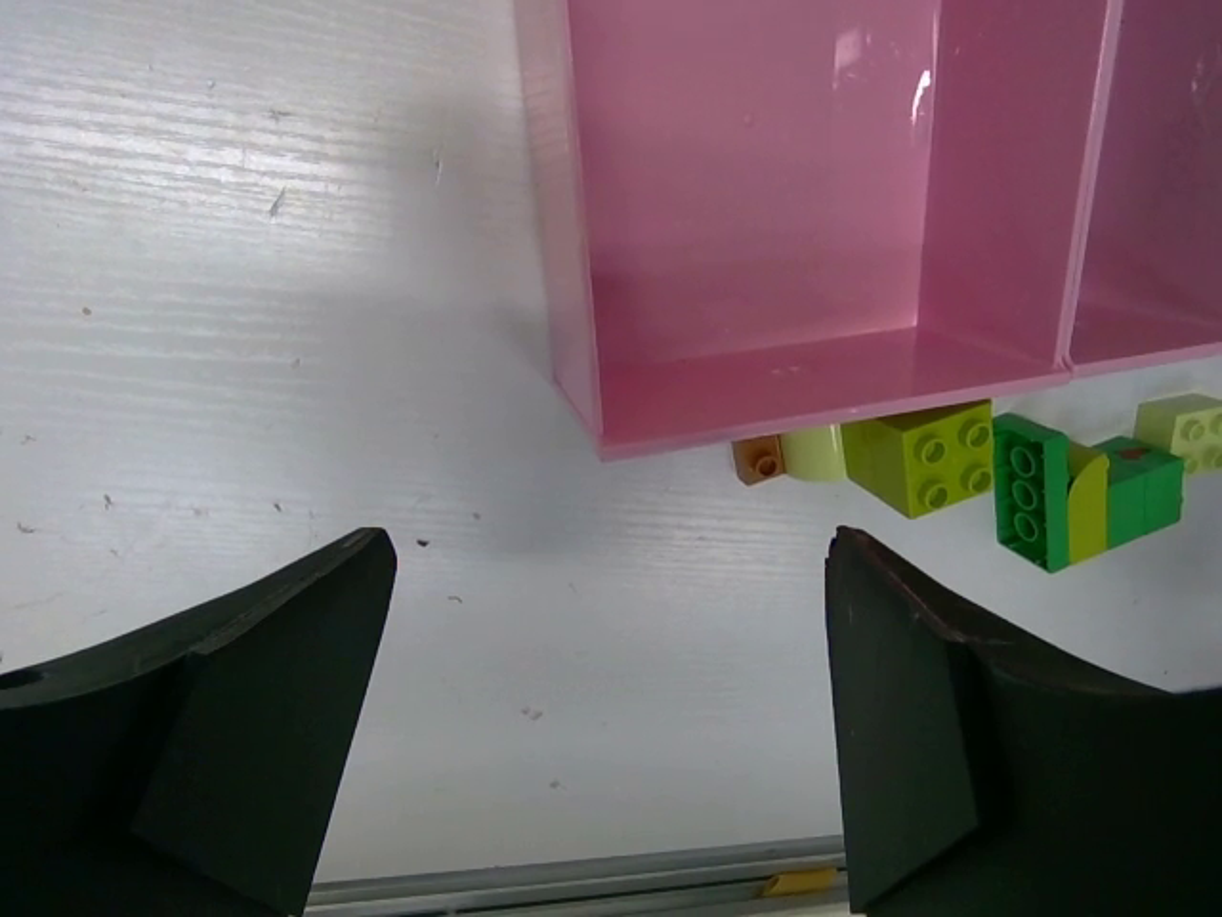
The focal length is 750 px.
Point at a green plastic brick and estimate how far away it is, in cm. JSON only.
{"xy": [1033, 453], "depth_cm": 30.5}
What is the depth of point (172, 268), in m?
0.22
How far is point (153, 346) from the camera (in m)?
0.23
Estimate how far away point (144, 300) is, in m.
0.23
